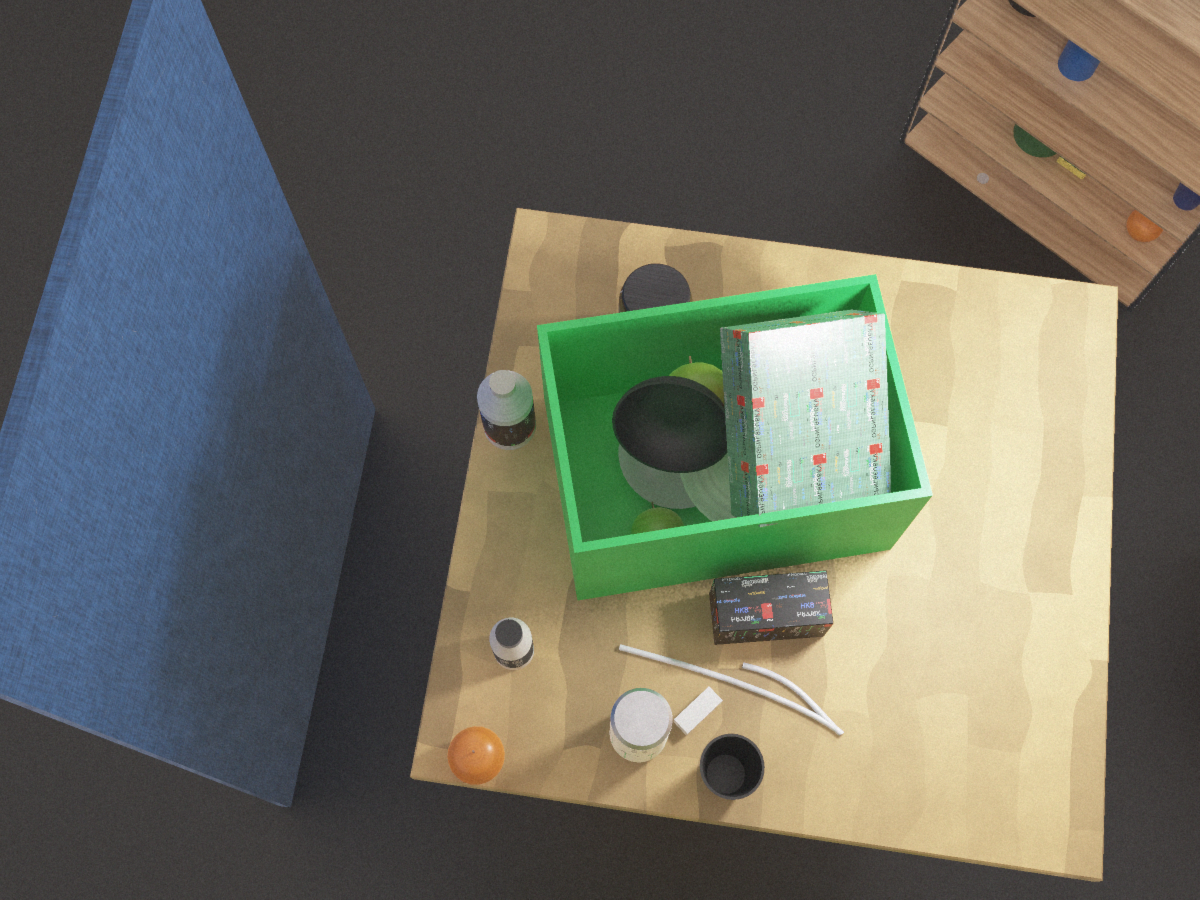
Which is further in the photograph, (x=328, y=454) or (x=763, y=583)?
(x=328, y=454)

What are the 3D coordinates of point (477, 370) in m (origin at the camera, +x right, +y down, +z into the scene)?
(-0.239, -0.155, 2.699)

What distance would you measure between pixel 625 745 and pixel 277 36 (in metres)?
2.034

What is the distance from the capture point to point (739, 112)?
2890mm

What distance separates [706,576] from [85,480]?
2.282 feet

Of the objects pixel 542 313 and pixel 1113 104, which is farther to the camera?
pixel 1113 104

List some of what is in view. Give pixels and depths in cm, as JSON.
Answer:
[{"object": "can", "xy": [640, 724], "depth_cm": 146.8}]

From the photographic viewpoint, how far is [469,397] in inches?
105.53

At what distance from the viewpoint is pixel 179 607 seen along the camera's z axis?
1.697 m

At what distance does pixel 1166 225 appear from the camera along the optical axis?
249.5 centimetres

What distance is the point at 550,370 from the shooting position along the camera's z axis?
1.494 m

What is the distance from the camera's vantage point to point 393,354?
8.890 ft

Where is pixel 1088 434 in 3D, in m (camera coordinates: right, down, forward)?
(0.602, -0.019, 1.705)

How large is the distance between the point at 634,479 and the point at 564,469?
0.226m

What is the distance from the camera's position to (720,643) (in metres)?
1.612

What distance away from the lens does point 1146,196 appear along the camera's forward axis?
2.514 m

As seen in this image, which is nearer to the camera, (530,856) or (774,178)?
(530,856)

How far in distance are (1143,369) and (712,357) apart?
1.396 m
